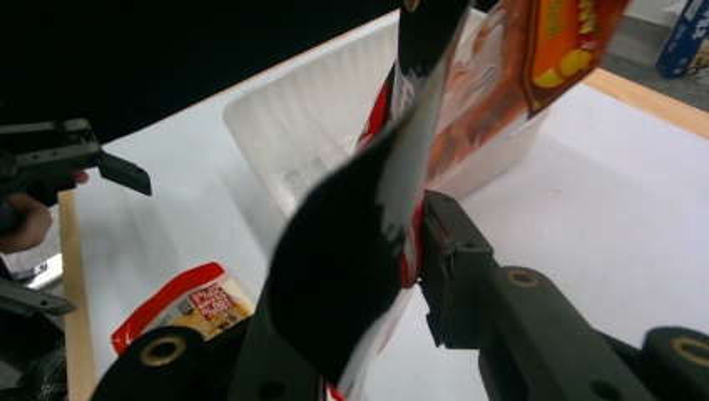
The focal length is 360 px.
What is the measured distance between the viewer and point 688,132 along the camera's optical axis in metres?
0.309

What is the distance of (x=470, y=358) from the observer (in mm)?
228

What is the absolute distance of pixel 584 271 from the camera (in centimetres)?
25.0

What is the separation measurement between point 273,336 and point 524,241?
25.6 cm

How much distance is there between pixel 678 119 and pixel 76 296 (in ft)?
1.872

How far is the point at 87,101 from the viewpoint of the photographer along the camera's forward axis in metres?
1.025

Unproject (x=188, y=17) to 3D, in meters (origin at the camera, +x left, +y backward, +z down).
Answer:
(0.484, -1.055, -0.534)

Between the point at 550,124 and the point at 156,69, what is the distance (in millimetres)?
1125

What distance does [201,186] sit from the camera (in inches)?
14.35

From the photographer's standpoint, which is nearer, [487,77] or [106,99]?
[487,77]

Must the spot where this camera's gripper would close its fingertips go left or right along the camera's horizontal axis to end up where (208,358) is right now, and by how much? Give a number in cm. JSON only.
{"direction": "left", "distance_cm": 3.3}

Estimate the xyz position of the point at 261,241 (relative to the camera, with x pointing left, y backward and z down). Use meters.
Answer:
(0.079, -0.311, 0.035)

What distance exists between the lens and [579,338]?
55 millimetres

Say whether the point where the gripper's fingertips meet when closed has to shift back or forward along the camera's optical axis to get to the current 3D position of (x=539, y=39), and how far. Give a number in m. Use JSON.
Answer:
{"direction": "forward", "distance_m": 0.076}

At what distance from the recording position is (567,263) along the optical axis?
255mm

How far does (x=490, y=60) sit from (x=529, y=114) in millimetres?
76

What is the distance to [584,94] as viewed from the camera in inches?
14.07

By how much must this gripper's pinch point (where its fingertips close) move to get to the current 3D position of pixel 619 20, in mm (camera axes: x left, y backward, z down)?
(-96, -30, -78)

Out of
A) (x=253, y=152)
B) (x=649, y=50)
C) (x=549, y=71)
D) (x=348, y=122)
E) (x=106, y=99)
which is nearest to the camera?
(x=549, y=71)

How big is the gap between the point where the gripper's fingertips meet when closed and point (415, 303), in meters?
0.162

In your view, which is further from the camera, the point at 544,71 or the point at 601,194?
the point at 601,194

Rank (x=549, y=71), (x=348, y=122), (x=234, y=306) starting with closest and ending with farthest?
(x=549, y=71), (x=234, y=306), (x=348, y=122)

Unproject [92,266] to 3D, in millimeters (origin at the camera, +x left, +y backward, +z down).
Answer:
(235, -325, 60)

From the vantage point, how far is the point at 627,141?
31.4 centimetres

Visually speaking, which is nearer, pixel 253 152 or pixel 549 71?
pixel 549 71

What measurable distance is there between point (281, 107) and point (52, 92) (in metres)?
1.001

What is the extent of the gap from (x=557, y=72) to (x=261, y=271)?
0.789ft
